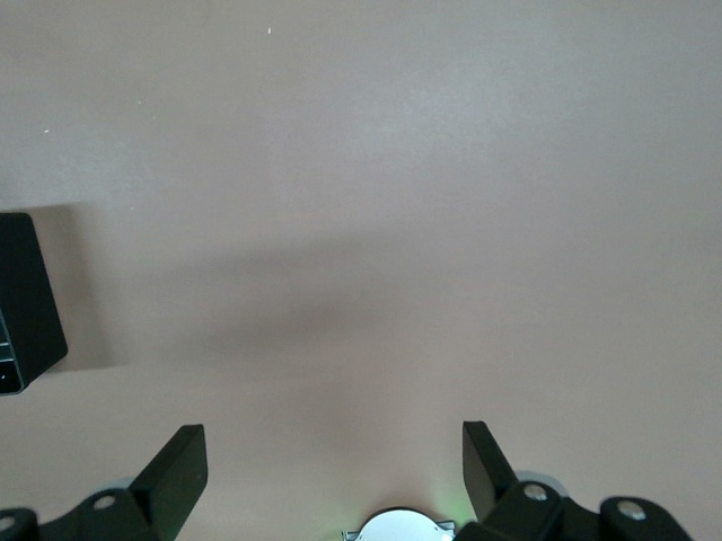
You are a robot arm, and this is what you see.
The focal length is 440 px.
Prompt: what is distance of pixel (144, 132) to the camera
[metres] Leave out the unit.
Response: 0.592

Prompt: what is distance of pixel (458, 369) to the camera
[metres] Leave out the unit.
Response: 0.661

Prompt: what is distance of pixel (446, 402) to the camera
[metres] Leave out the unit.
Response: 0.674

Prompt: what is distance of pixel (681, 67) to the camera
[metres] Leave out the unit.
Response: 0.554

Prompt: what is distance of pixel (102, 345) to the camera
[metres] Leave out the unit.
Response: 0.668

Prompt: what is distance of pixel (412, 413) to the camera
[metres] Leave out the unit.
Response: 0.680

